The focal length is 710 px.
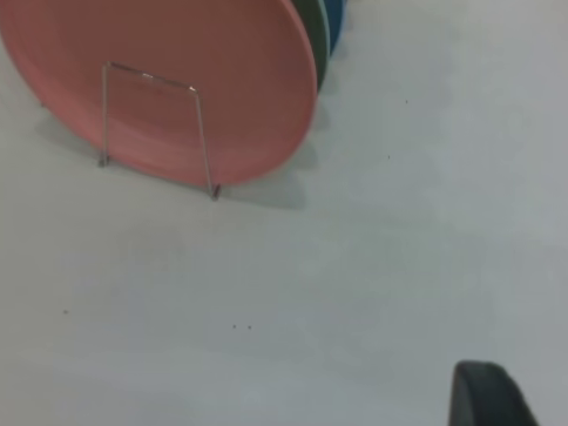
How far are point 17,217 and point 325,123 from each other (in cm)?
23.4

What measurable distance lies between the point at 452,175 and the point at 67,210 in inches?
10.94

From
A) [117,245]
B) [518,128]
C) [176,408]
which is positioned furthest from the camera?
[518,128]

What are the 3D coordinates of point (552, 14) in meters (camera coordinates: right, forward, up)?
(0.236, 0.646, 0.175)

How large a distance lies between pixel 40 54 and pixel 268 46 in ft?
0.51

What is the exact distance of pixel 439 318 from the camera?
0.47 metres

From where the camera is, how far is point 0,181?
1.612 ft

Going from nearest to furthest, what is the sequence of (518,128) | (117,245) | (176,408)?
1. (176,408)
2. (117,245)
3. (518,128)

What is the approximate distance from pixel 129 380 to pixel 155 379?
15mm

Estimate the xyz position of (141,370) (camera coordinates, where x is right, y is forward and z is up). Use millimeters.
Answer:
(-86, 427, -95)

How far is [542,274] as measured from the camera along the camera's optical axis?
495mm

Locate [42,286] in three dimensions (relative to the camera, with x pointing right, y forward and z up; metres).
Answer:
(-0.153, 0.451, -0.047)

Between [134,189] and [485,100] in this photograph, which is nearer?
[134,189]

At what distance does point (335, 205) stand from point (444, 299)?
0.10 m

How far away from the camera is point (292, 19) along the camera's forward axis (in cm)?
38.2

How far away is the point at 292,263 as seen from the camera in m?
0.48

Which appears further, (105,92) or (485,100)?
(485,100)

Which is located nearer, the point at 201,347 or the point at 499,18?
the point at 201,347

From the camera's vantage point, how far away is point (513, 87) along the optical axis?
59.2cm

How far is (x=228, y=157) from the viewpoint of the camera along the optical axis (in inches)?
19.17

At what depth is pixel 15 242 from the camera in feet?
1.53

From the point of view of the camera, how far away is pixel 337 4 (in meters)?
0.44

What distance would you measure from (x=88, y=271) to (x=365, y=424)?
0.20m
